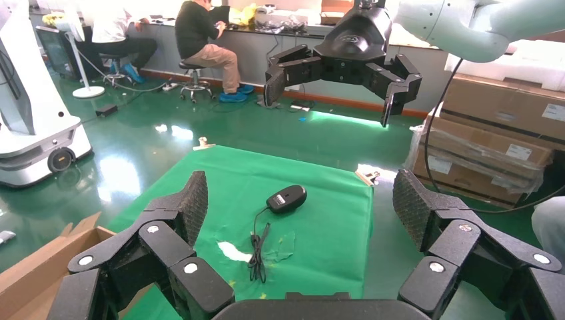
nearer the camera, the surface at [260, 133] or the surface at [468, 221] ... surface at [468, 221]
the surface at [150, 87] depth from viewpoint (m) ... 3.77
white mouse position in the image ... Not in frame.
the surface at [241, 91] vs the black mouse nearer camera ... black mouse
